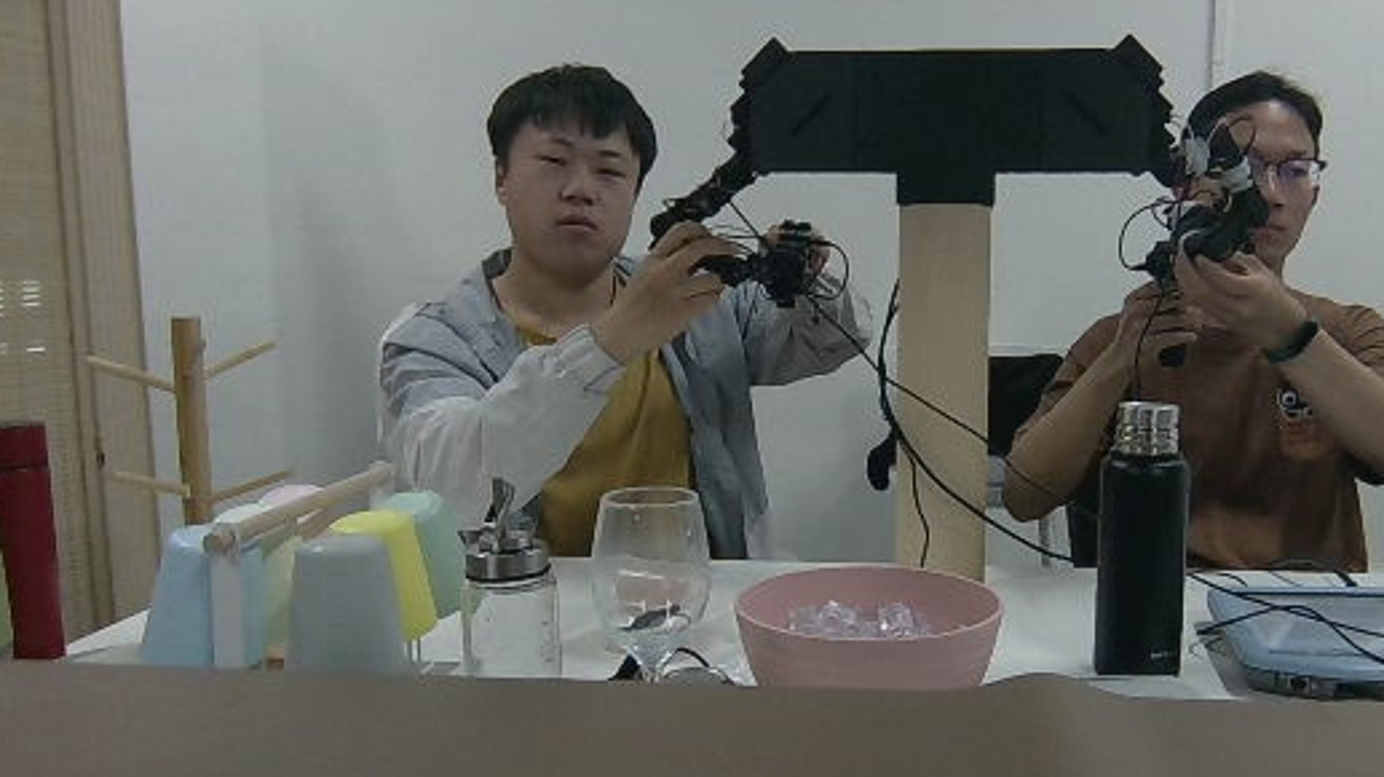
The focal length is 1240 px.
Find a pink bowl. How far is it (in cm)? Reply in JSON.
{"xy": [938, 649], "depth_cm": 82.3}
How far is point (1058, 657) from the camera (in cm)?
107.5
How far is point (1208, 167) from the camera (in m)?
1.297
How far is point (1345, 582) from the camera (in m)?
1.237
